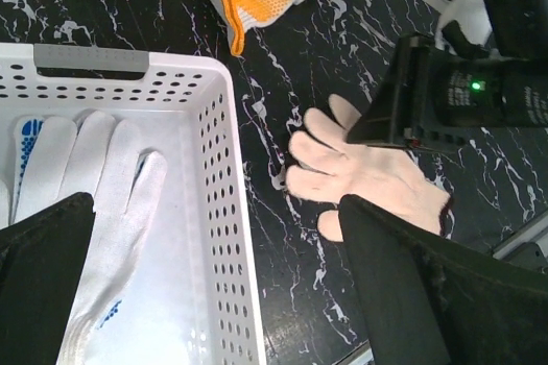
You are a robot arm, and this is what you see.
tcp to the storage basket seen at 229,294 along the approach axis, how far
about 3.9 cm
To get my fingers lined up with the storage basket seen at 229,294, which way and how far do I move sideways?
0.9 cm to the right
